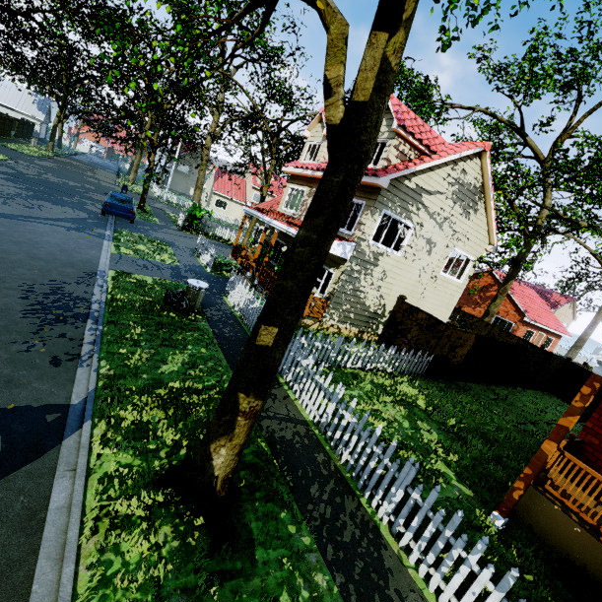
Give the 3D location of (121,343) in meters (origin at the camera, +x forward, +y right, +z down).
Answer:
(7.15, -4.09, 0.97)

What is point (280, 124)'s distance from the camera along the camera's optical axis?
24.2 m

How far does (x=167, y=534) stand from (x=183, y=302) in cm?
681

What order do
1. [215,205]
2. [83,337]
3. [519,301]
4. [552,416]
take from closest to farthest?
1. [83,337]
2. [552,416]
3. [519,301]
4. [215,205]

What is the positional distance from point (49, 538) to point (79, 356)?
3.68 metres

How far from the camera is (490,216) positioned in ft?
49.7

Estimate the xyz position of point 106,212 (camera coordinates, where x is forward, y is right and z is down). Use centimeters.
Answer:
(1798, -1105, -504)

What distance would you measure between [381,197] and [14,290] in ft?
37.8

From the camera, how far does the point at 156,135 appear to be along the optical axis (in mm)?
24135

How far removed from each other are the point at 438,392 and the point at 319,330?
5025 millimetres

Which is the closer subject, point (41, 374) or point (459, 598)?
point (459, 598)

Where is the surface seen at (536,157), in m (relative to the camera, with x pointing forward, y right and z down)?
(25.05, 18.52, -11.30)

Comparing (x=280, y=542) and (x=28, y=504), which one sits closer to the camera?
(x=28, y=504)

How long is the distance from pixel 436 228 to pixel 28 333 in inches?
568

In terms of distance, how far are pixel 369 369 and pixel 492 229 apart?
33.4 feet

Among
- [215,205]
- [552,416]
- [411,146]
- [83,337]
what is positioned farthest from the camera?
[215,205]

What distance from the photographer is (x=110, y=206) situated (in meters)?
18.0

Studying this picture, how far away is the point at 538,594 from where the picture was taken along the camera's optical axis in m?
4.75

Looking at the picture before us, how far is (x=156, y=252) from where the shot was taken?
14.8m

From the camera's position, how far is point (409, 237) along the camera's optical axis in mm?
13547

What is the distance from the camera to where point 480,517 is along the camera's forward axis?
5794 mm

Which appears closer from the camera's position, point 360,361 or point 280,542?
point 280,542

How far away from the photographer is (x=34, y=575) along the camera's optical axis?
299 cm
